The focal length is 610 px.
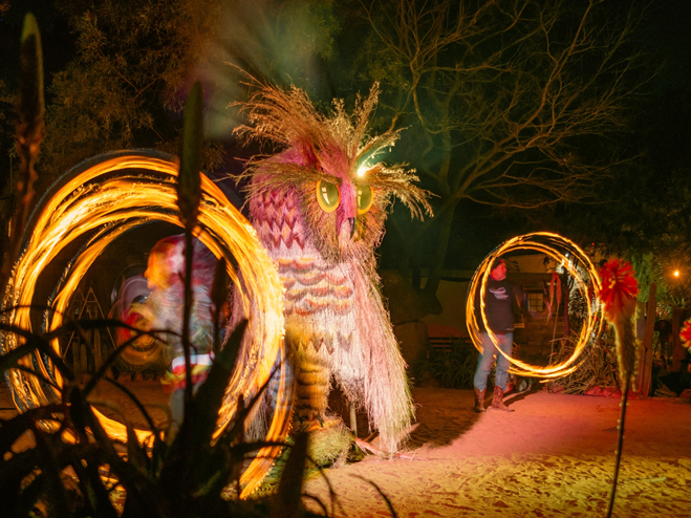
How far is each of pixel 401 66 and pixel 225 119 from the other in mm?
2833

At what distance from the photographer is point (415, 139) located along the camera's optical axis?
11406 millimetres

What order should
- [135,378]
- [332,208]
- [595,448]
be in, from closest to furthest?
[332,208] → [595,448] → [135,378]

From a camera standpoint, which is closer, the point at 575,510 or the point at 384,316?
the point at 575,510

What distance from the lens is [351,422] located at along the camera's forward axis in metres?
5.44

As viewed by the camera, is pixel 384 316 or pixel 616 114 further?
pixel 616 114

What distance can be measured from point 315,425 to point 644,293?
13394mm

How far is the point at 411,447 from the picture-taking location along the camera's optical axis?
604cm

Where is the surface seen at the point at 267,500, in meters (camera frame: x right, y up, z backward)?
(-0.21, -0.65, -1.65)

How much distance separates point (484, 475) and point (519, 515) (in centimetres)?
91

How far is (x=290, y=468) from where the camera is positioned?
1.21m

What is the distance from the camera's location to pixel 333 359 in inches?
193

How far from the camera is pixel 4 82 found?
44.7 ft

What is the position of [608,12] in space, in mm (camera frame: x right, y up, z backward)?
(4806, 4511, -11221)

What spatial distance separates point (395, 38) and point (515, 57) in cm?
225

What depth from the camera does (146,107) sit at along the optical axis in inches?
380

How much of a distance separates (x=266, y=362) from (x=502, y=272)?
467cm

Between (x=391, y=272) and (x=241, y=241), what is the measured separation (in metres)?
7.57

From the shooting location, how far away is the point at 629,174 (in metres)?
13.4

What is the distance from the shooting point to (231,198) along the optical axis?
16.2ft

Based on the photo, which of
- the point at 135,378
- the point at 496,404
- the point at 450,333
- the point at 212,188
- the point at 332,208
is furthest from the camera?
the point at 450,333

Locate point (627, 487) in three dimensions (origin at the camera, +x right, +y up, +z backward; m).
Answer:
(2.27, -1.84, -4.96)

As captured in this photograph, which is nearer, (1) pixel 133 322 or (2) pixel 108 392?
(1) pixel 133 322
